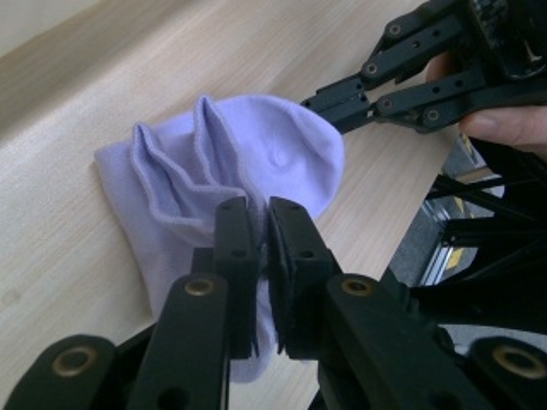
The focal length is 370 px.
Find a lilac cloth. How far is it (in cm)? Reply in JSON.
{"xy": [284, 163], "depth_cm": 18.0}
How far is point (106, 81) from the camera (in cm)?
16.5
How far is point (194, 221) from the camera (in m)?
0.130
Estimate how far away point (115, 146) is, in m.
0.158
